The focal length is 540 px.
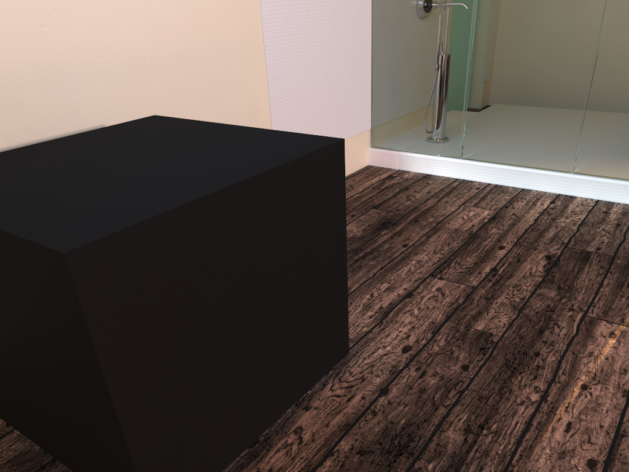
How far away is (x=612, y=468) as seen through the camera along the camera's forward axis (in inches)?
56.7

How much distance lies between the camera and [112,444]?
47.9 inches

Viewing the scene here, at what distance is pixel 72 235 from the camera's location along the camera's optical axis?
38.3 inches

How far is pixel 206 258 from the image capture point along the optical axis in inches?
46.9

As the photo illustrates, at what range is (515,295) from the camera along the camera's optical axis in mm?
2229

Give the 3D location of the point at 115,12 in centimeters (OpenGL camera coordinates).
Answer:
(-76, 94, -208)

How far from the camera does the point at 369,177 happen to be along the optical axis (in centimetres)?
370

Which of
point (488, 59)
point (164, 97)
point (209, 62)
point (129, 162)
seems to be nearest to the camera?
point (129, 162)

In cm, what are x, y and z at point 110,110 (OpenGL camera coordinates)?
(-81, 58, -215)

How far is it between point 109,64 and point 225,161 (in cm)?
107

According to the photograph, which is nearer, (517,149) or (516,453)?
(516,453)

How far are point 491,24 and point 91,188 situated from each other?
106 inches

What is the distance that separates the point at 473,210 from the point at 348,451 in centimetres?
192

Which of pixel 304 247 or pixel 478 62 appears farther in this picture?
pixel 478 62

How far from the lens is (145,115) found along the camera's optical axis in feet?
7.52

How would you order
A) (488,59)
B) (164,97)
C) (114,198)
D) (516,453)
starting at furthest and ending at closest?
(488,59), (164,97), (516,453), (114,198)

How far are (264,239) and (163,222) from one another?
13.0 inches

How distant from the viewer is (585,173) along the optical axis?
3148 millimetres

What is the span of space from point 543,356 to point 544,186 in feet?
5.67

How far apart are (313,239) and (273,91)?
5.36 ft

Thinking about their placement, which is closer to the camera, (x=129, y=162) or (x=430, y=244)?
(x=129, y=162)

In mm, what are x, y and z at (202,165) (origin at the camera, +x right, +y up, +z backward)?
(-277, 229, -1345)

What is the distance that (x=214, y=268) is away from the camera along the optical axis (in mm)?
1222
